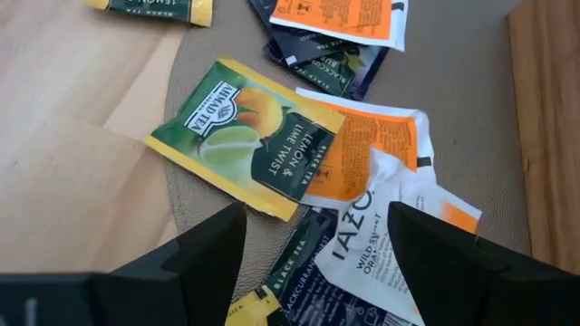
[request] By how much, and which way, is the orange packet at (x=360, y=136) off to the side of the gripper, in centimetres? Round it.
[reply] 3 cm right
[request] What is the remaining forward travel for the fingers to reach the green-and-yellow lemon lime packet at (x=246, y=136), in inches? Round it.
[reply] 2 in
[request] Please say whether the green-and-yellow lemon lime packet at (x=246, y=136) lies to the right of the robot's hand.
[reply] no
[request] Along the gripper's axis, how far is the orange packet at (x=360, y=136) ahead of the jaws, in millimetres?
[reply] 63 mm
